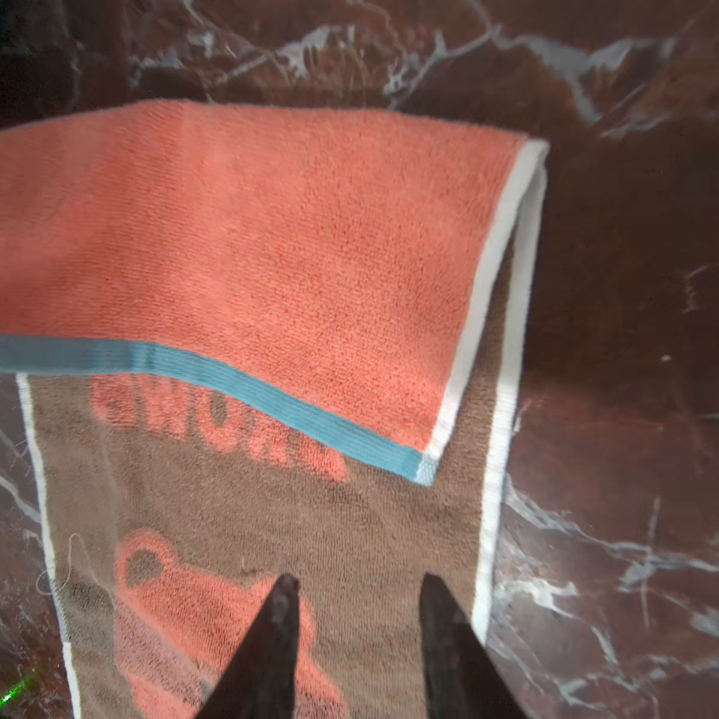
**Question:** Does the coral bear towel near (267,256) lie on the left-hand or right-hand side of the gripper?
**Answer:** That's left.

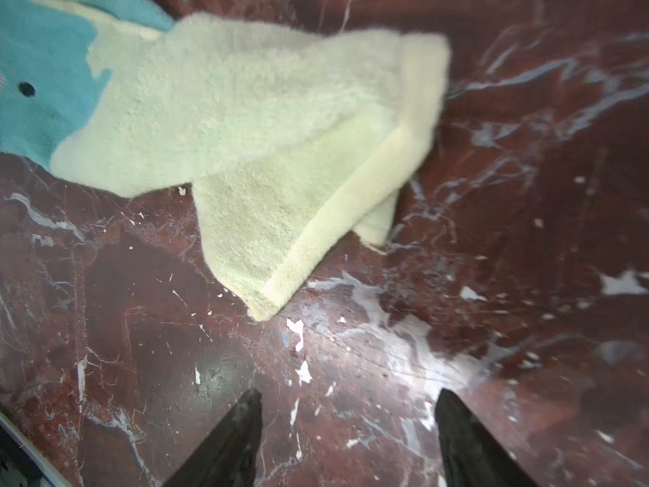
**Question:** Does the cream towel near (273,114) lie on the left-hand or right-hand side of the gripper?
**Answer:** That's left.

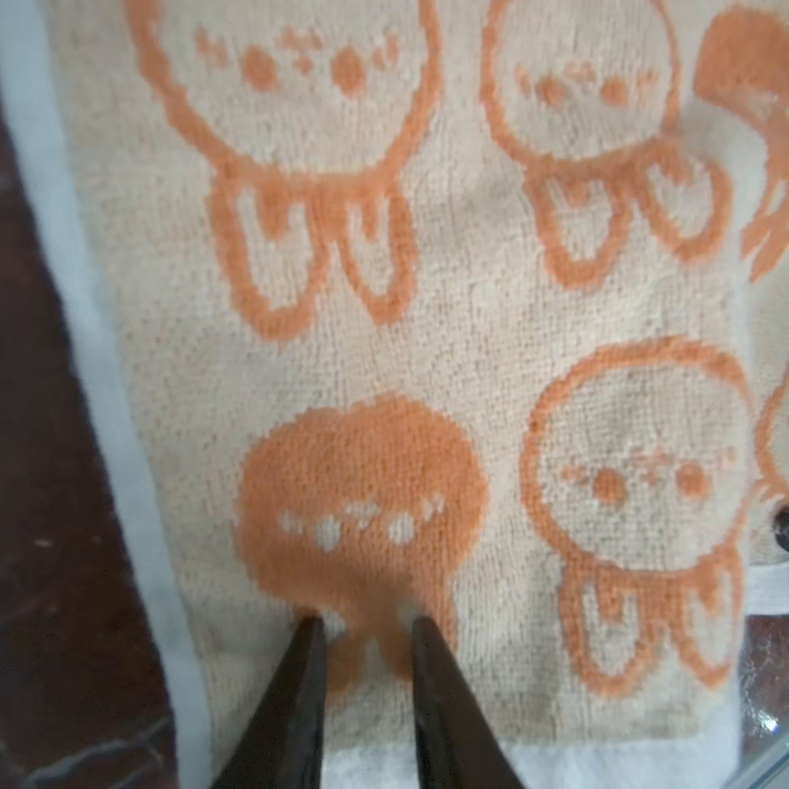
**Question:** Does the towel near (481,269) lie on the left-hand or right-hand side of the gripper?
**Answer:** That's right.

